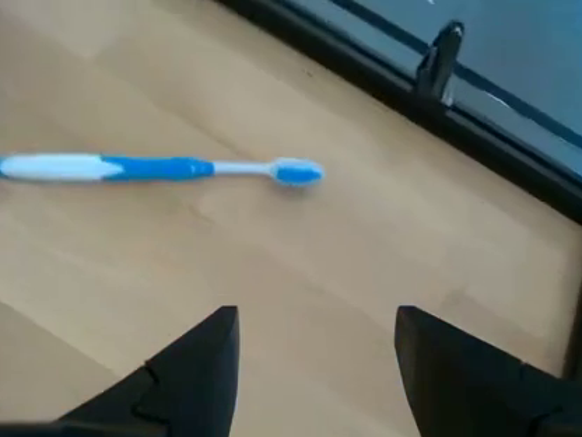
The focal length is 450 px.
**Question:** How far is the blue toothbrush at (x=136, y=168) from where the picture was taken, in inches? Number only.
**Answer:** 9.6

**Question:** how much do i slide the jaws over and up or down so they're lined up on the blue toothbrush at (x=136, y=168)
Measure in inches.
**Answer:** 3.5 to the left, 0.4 up

